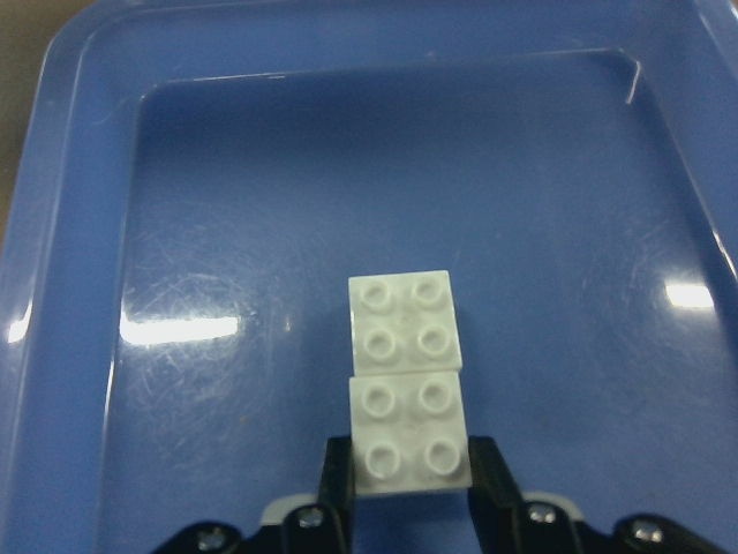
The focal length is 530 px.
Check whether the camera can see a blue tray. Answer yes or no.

Yes

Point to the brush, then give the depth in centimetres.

Not found

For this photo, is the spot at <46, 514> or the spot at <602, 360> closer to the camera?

The spot at <46, 514>

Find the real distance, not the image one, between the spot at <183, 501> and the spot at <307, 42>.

Roughly 18.0 centimeters

